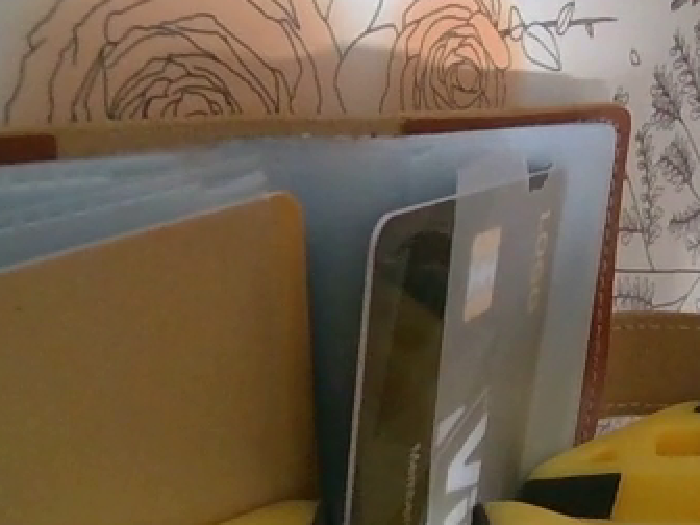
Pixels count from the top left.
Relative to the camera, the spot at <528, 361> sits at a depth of 12 centimetres.
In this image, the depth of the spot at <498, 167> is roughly 10 centimetres.
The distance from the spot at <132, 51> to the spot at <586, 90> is 9 centimetres.
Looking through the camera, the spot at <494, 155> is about 10 centimetres away.
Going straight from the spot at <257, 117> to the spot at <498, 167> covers 3 centimetres.
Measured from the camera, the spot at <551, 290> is 12 centimetres away.
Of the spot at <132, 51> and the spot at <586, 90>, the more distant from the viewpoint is the spot at <586, 90>.
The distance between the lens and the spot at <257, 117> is 9 centimetres.
